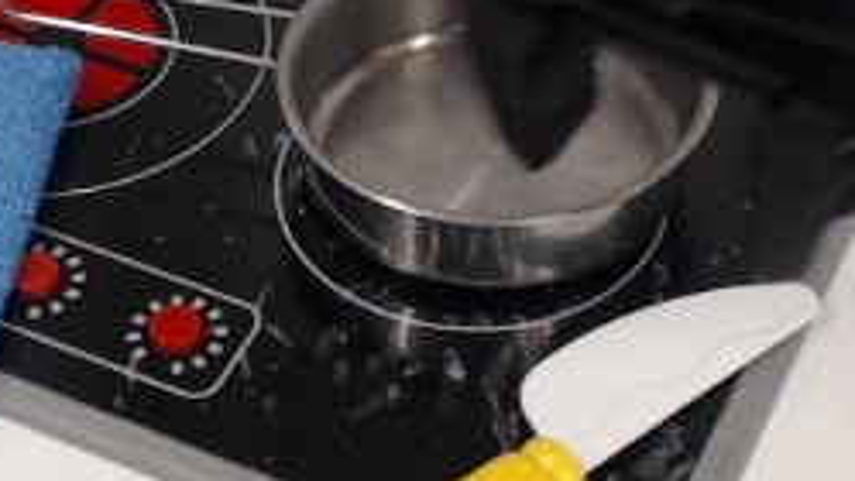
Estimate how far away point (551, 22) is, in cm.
40.3
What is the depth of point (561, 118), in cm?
42.5
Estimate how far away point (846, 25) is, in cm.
34.9
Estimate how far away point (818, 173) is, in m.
0.365
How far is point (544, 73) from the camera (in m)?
0.410
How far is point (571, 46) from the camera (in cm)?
41.5
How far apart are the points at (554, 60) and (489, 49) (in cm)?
1.6
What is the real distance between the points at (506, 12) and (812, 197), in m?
0.066
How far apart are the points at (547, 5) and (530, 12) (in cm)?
0.7
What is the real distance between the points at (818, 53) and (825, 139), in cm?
1.5
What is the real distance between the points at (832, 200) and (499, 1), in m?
0.071
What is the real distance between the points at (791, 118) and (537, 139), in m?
0.071
